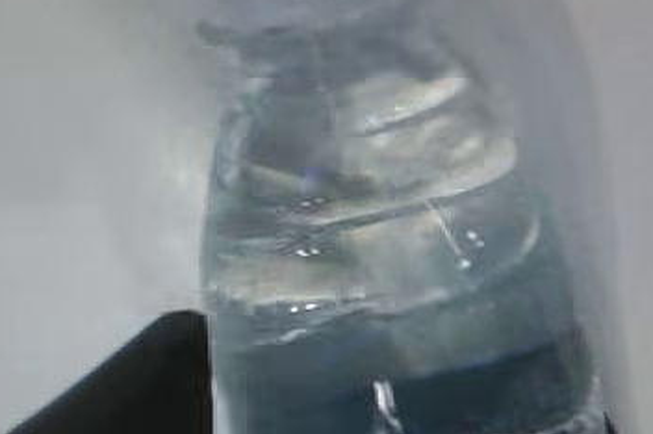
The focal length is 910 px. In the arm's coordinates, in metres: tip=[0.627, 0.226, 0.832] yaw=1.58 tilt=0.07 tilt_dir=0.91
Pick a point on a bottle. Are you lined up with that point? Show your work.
Bottle: at (390, 204)
Spot straight below the gripper: (459, 247)
Offset right in the picture ≈ -0.012 m
Offset up in the picture ≈ 0.007 m
Picture right, in the arm's axes = (cos(yaw), sin(yaw)) = (cos(1.58), sin(1.58)) = (-0.009, 1.000)
Picture up, in the arm's axes = (-sin(yaw), cos(yaw)) = (-1.000, -0.009)
Move = offset right · picture right + offset up · picture up = -0.012 · (-0.009, 1.000) + 0.007 · (-1.000, -0.009) = (-0.007, -0.012) m
Target = tip + move = (0.627, 0.226) + (-0.007, -0.012) = (0.620, 0.214) m
Length of the move = √((-0.007)² + (-0.012)²) = 0.014 m
Lined up (within 0.02 m)? 0.014 < 0.02, so yes
